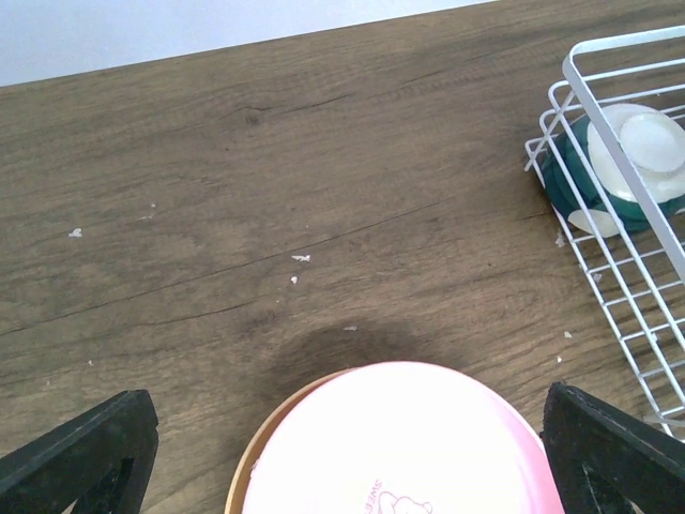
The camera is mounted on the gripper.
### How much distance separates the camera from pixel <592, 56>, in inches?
18.1 in.

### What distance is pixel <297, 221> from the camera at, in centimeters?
36.1 cm.

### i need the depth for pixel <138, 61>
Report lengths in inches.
15.8 in.

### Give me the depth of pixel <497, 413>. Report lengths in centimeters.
27.3 cm.

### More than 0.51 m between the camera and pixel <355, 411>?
Nope.

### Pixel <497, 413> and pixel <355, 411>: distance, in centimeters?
9.2 cm.

